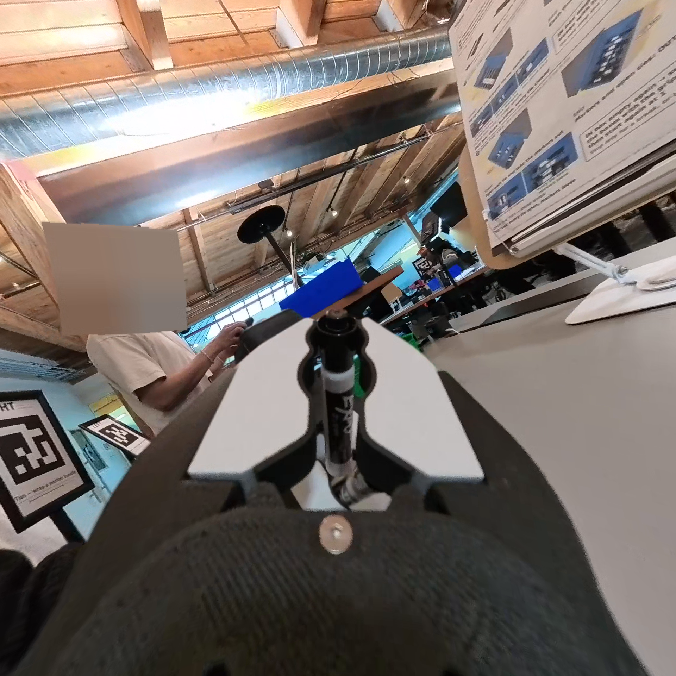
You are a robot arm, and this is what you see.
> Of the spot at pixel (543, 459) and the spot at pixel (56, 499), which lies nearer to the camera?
I'd say the spot at pixel (543, 459).
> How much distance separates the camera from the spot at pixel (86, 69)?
It's 193.5 cm away.
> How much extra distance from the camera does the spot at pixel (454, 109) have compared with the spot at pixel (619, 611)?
Roughly 357.8 cm.
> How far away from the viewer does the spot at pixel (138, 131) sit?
Around 179.4 cm.
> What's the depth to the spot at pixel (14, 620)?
Its depth is about 22.1 cm.
